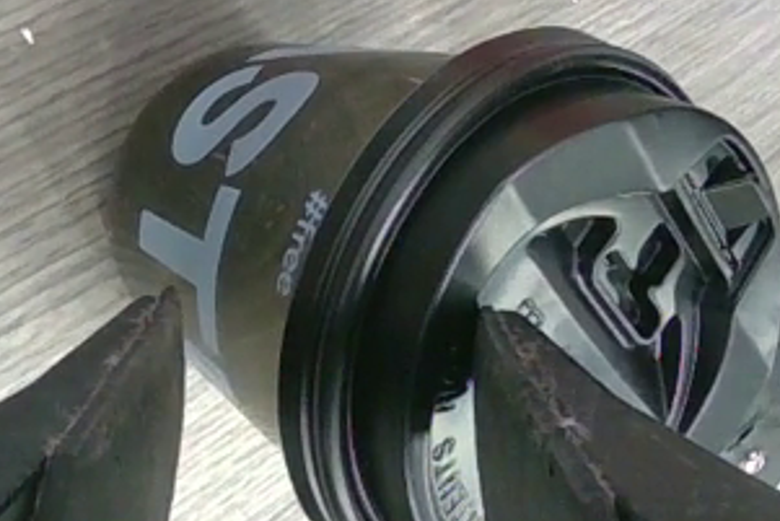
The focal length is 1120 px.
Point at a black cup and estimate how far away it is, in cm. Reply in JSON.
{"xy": [361, 193], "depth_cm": 14.4}
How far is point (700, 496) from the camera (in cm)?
8.3
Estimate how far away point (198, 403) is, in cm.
25.1
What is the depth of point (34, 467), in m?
0.089
